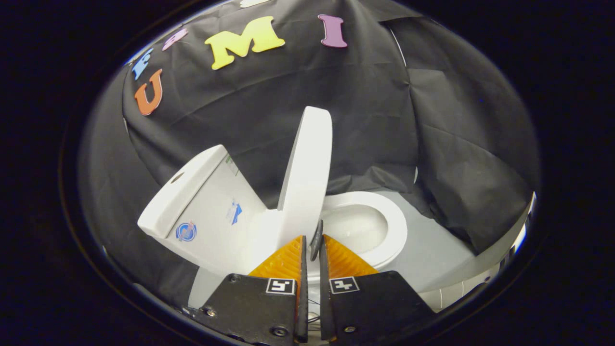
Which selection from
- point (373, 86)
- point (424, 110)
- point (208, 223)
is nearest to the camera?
point (208, 223)

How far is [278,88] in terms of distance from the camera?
26.18 inches

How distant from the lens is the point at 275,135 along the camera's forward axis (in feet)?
2.740

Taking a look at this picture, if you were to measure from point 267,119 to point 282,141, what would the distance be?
17.4 cm

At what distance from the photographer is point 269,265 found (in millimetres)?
86

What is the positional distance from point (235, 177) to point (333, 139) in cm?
63.1

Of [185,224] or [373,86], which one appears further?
[373,86]

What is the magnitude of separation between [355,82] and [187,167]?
864mm

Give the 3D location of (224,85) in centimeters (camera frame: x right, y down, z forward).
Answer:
(-43.2, -51.5, 58.2)

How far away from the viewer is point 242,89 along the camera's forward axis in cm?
62.6

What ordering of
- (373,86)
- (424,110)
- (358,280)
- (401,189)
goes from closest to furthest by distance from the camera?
(358,280) < (424,110) < (373,86) < (401,189)

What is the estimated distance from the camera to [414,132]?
72.4 centimetres

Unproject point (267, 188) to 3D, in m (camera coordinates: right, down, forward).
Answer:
(-0.288, 0.128, 1.088)

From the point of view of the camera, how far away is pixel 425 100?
49.7 centimetres

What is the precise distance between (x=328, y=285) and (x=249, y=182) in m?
1.058

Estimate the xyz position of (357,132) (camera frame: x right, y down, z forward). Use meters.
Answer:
(0.294, -0.277, 0.867)

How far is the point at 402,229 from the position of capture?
0.360 metres

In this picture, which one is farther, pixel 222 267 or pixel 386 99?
pixel 386 99

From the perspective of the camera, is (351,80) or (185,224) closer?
(185,224)

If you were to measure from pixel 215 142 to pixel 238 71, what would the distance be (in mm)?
483

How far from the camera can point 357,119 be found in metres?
0.812

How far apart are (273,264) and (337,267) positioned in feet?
0.145

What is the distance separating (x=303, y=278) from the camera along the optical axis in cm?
7.2
